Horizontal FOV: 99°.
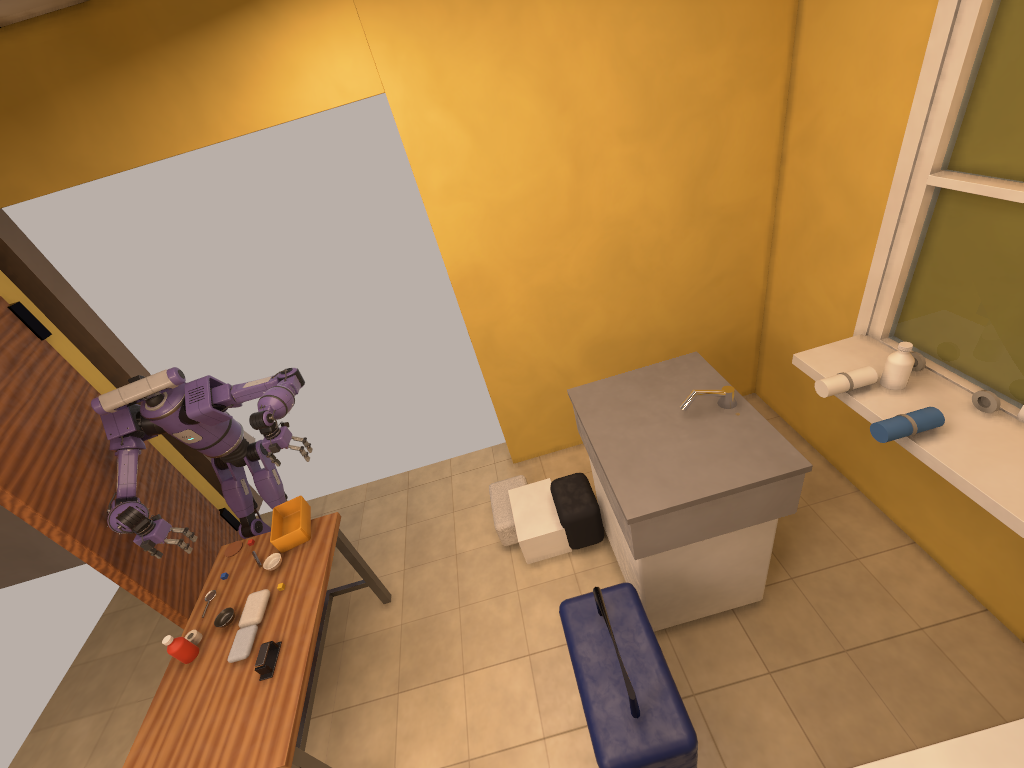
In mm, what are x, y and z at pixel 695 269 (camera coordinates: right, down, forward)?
(1021, -637, 2425)

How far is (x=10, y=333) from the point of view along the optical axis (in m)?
1.887

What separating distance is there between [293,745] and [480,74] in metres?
2.483

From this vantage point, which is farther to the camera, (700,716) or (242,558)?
(242,558)

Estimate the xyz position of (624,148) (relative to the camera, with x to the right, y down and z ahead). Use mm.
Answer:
(521, -1091, 2019)

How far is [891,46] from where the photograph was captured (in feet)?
4.951

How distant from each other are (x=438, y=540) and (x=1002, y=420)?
2.550 m

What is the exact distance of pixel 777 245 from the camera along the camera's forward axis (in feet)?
7.771

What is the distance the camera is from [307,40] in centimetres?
163.4

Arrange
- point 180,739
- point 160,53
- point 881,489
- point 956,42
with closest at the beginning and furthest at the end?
point 956,42
point 180,739
point 160,53
point 881,489

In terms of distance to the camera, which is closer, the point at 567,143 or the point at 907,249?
the point at 907,249

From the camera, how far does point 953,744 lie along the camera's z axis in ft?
2.570

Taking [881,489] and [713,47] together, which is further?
[881,489]

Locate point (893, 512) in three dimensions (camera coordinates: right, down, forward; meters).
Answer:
(1.848, 0.622, 2.111)

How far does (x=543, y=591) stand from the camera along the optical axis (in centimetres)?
227.1

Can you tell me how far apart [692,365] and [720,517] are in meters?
0.696

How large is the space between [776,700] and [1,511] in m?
4.598

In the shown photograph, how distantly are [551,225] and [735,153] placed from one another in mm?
947

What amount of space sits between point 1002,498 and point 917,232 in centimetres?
93.5

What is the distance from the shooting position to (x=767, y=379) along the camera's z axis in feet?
9.291

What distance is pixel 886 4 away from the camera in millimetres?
1486

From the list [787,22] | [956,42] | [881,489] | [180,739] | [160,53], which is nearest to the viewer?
[956,42]

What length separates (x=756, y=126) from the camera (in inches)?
80.99
